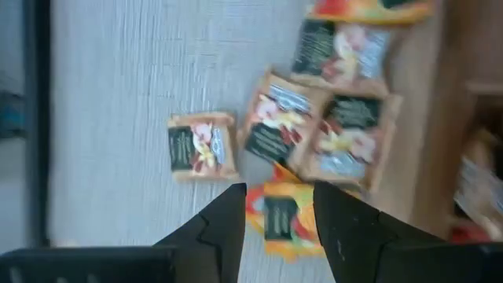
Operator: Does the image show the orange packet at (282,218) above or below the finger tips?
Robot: Below
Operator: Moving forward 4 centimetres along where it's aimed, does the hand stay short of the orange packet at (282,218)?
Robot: Yes
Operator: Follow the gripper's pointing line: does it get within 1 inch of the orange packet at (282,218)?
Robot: No
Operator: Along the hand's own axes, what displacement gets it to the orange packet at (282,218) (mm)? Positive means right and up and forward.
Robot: 13, -73, 79
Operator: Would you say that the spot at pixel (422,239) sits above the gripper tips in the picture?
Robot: No
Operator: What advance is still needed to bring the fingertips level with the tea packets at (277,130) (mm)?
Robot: 108
